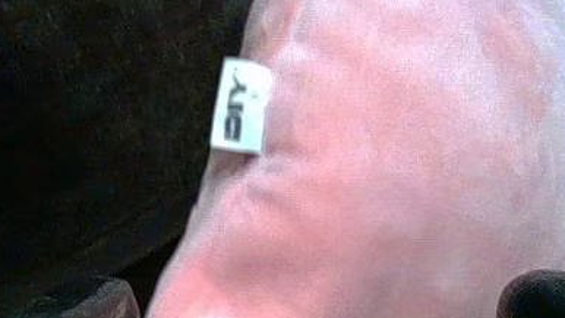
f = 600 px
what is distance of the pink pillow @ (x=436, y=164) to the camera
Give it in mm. ~172mm
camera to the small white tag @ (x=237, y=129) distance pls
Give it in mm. ~181mm
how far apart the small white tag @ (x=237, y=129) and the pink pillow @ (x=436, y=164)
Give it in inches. ~2.3in
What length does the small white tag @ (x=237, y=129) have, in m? ~0.030m
